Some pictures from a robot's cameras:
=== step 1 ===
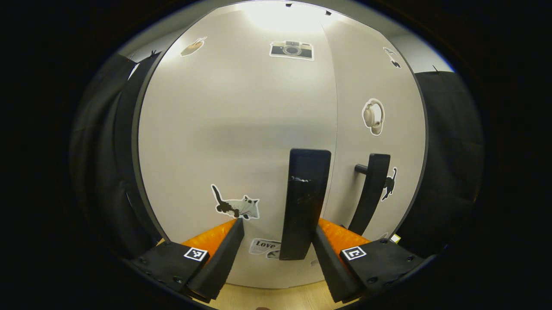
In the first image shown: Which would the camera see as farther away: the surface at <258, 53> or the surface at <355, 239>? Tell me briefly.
The surface at <258, 53>.
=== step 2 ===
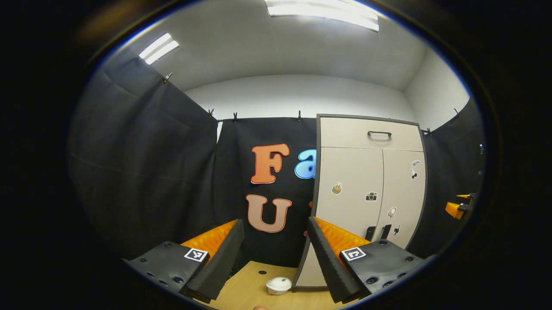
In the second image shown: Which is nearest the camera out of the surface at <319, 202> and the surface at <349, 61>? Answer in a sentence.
The surface at <319, 202> is closest.
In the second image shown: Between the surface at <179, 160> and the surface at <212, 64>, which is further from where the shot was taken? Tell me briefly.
The surface at <212, 64>.
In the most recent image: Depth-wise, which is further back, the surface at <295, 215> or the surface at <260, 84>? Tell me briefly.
The surface at <260, 84>, I'd say.
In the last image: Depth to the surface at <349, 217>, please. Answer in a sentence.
Its depth is about 0.426m.
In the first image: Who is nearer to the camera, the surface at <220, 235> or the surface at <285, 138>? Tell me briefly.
The surface at <220, 235>, by the look of it.
